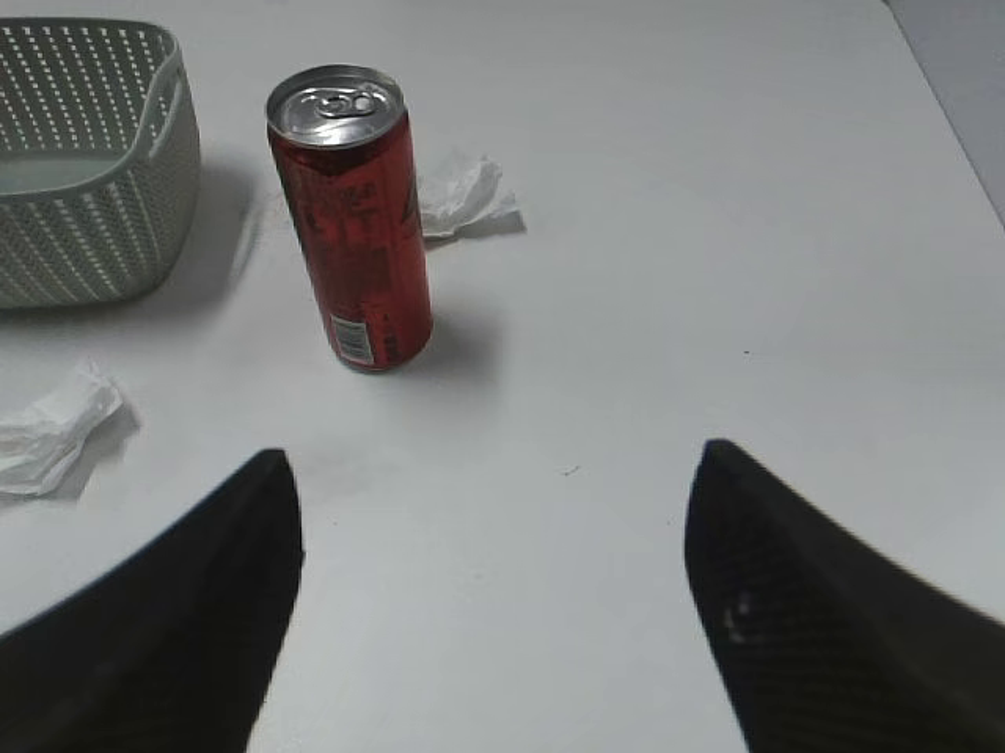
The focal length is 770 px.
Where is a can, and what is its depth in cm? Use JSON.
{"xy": [354, 220], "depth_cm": 31.5}
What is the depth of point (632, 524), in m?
0.34
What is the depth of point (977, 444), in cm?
36.6
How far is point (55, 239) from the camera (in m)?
0.36
